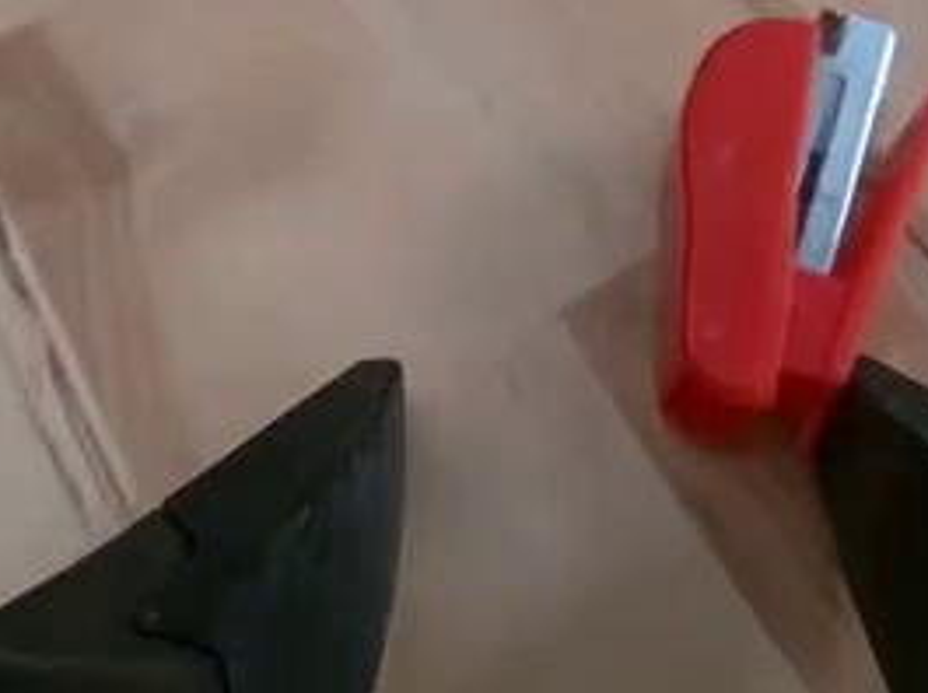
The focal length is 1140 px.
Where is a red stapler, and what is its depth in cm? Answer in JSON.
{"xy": [786, 225], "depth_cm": 10.1}
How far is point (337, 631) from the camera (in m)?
0.081
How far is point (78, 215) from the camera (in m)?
0.121
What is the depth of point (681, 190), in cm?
10.5
